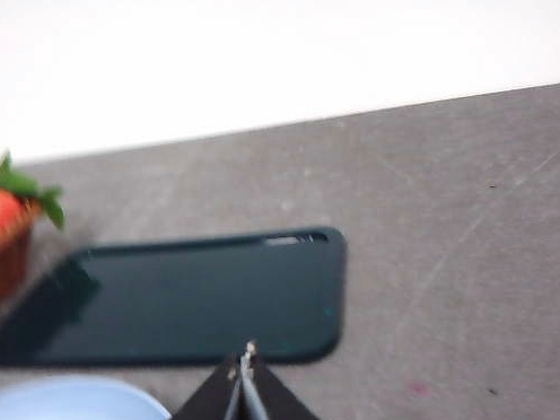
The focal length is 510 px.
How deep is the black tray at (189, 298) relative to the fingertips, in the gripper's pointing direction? approximately 25.6 cm
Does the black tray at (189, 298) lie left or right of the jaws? left
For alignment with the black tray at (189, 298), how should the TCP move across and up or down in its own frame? left 4.1 cm, down 9.2 cm
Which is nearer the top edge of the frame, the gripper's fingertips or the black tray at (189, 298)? the black tray at (189, 298)
